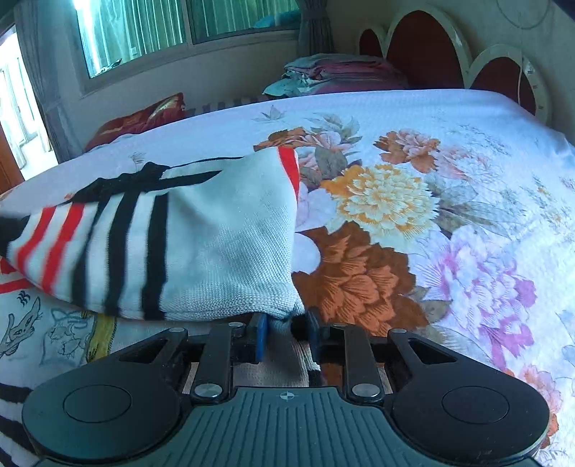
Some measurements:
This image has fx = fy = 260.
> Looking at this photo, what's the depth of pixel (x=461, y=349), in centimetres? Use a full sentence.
The distance between the lens and pixel (x=461, y=349) is 12.9 centimetres.
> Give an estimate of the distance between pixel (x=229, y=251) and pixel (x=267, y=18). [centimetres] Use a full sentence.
A string stretched from pixel (x=229, y=251) to pixel (x=267, y=18) would measure 217.2 centimetres.
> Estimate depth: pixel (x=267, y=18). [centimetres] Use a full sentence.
Pixel (x=267, y=18) has a depth from the camera of 146.7 centimetres.
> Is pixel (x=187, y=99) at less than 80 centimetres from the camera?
no
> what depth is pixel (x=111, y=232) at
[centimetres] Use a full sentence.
The camera sees pixel (x=111, y=232) at a depth of 21.5 centimetres.
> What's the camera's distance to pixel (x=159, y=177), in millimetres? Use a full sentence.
The estimated depth of pixel (x=159, y=177) from the camera is 297 millimetres.
